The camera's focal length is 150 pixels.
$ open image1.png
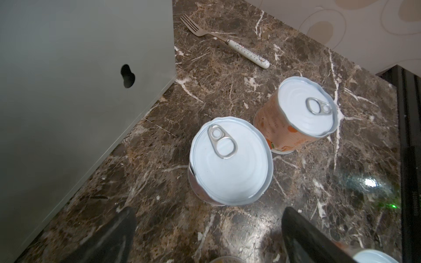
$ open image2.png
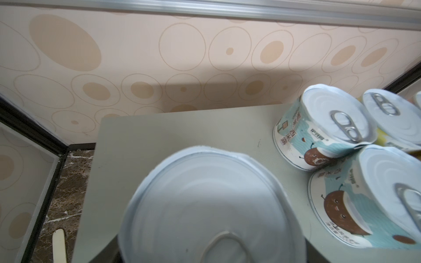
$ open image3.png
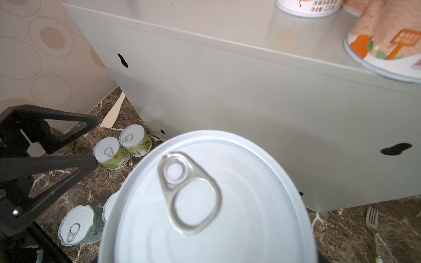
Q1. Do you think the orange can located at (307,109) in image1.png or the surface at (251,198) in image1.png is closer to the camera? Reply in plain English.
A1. Looks like the surface at (251,198) in image1.png.

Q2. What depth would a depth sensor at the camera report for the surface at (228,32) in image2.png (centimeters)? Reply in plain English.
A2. Looks like 32.0 cm.

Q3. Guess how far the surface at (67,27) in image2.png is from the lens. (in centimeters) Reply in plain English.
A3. About 26.6 cm from the camera.

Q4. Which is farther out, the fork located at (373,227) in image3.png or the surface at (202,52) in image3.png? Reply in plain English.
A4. Farther: the fork located at (373,227) in image3.png

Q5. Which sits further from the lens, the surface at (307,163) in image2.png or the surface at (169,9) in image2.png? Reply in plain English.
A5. The surface at (169,9) in image2.png.

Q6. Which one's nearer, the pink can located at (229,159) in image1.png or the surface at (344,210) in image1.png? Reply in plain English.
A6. The pink can located at (229,159) in image1.png, it seems.

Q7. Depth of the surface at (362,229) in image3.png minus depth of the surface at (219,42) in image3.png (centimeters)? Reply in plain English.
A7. by 19.6 cm

